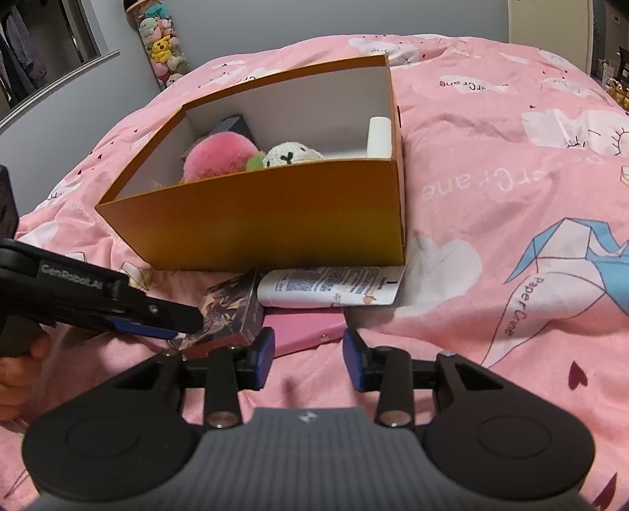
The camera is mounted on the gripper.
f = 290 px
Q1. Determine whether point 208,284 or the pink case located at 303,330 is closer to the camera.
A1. The pink case located at 303,330

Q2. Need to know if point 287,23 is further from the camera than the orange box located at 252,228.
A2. Yes

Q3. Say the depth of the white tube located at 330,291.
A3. 212 mm

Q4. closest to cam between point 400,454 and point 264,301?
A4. Point 400,454

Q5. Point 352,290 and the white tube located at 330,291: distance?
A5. 16 mm

